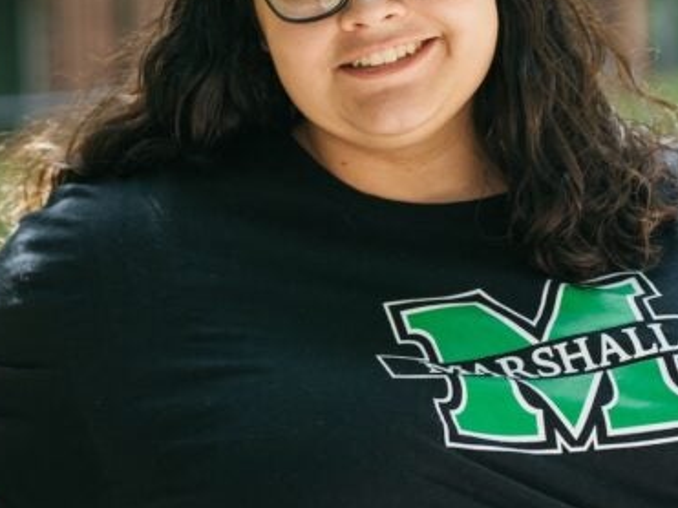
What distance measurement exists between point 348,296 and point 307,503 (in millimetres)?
276

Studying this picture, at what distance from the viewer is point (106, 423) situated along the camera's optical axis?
2.17m

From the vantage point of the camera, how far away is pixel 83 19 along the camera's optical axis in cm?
1429

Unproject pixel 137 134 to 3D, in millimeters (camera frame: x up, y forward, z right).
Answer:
(133, 2459, -224)

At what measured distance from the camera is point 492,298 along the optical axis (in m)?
2.36

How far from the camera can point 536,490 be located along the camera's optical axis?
7.13ft

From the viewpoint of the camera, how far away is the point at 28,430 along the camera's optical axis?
2186 mm

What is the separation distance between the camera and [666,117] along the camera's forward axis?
109 inches

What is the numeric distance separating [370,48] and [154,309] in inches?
14.9

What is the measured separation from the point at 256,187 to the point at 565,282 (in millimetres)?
346

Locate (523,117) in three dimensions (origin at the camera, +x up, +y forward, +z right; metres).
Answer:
(0.16, 2.54, 0.21)

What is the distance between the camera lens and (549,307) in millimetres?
2355

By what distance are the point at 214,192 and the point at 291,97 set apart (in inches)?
6.3

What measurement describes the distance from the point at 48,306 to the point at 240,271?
0.68ft

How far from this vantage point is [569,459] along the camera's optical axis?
86.7 inches

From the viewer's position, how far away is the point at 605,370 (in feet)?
7.49

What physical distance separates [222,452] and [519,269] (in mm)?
445

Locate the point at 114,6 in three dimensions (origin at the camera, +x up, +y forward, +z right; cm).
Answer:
(158, 1407, -143)
